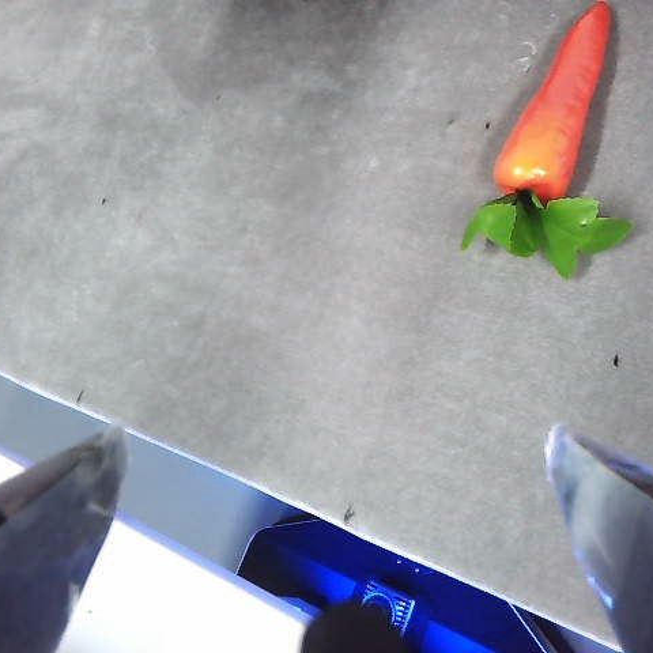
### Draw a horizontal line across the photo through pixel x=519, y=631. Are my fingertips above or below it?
Above

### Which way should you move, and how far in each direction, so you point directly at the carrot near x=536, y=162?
Right by 103 mm and up by 35 mm

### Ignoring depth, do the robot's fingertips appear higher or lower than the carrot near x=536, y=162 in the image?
Lower

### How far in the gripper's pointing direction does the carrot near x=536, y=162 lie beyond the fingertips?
218 mm

